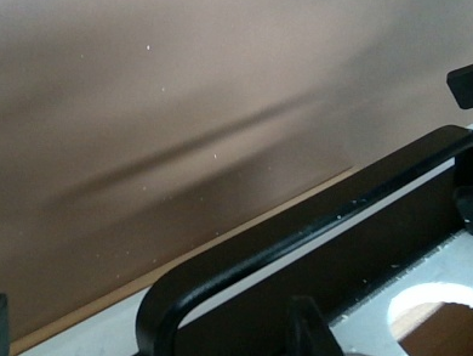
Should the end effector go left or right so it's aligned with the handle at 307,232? For the handle at 307,232, it's right.
